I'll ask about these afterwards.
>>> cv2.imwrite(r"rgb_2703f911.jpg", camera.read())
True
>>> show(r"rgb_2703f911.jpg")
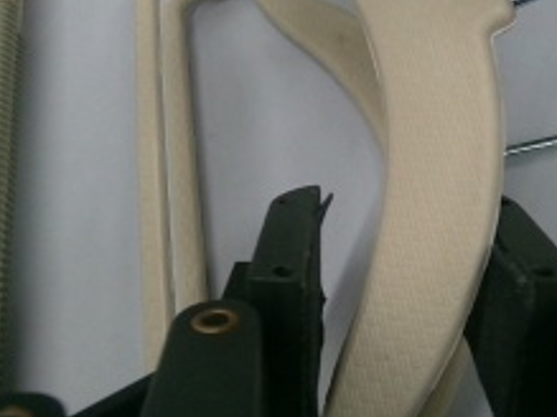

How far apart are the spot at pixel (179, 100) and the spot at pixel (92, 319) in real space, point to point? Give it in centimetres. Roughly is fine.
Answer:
6 cm
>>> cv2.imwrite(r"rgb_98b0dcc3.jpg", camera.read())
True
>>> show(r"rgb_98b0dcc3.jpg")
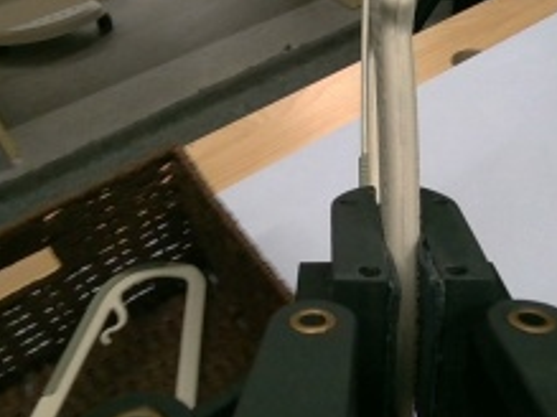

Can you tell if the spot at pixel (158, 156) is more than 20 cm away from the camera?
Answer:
yes
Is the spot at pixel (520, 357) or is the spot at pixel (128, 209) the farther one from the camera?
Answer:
the spot at pixel (128, 209)
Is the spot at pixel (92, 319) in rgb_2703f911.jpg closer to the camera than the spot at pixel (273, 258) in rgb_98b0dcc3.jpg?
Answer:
yes
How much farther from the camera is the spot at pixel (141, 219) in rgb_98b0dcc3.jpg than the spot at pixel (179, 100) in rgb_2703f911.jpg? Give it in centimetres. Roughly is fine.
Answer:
22 cm
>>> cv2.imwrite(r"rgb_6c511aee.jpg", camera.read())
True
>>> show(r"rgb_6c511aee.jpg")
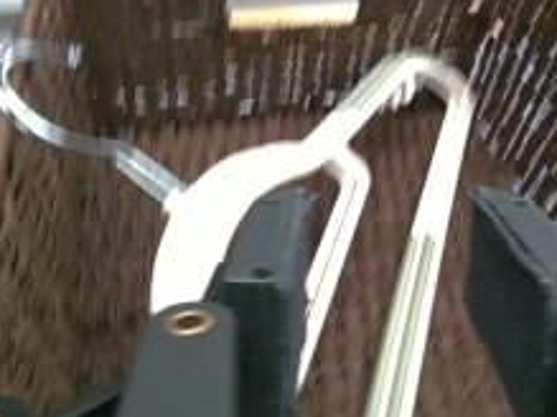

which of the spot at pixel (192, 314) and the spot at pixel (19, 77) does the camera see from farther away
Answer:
the spot at pixel (19, 77)
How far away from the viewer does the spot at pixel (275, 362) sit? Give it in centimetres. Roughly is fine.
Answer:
8 cm
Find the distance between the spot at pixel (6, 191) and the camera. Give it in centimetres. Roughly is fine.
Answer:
18 cm
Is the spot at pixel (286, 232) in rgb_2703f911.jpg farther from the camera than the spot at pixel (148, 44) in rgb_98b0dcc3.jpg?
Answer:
no
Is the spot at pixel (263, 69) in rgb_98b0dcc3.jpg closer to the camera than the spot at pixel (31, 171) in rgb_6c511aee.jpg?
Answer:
no
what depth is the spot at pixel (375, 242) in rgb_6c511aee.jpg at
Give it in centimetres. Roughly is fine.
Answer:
30 cm
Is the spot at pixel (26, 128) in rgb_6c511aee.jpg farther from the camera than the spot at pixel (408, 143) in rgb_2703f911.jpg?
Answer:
yes
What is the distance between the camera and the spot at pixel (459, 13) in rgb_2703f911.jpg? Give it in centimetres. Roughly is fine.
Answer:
9 cm
